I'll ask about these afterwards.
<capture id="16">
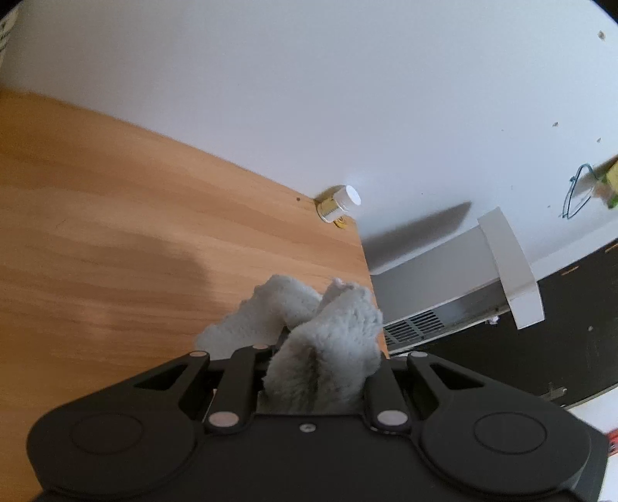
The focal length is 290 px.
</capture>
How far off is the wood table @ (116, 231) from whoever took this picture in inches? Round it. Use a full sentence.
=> The z-distance from the camera to the wood table @ (116, 231) is 9 in.
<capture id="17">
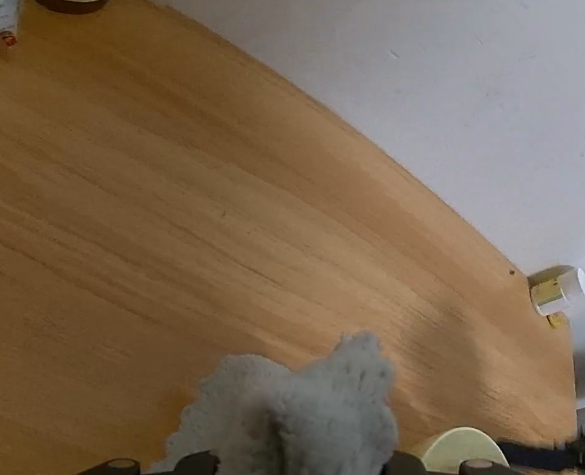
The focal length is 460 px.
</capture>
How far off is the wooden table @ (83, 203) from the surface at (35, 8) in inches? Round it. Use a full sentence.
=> The 3D distance between the surface at (35, 8) and the wooden table @ (83, 203) comes to 7 in.
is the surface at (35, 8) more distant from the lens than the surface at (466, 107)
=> no
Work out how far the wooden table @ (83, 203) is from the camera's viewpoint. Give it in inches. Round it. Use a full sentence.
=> From where the picture was taken, the wooden table @ (83, 203) is about 9 in away.
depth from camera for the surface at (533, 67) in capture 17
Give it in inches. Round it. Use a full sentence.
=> Measured from the camera, the surface at (533, 67) in capture 17 is 13 in away.
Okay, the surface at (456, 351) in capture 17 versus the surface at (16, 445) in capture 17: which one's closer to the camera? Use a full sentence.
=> From the camera's viewpoint, the closer of the surface at (456, 351) in capture 17 and the surface at (16, 445) in capture 17 is the surface at (16, 445) in capture 17.
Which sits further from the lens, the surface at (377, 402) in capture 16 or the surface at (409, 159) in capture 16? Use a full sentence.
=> Checking the surface at (409, 159) in capture 16 against the surface at (377, 402) in capture 16, the farther from the camera turns out to be the surface at (409, 159) in capture 16.
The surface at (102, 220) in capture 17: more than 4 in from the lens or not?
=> yes
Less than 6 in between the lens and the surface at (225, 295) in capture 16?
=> no
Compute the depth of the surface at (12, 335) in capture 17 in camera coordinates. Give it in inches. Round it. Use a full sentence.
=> Seen from the camera, the surface at (12, 335) in capture 17 lies at a depth of 7 in.
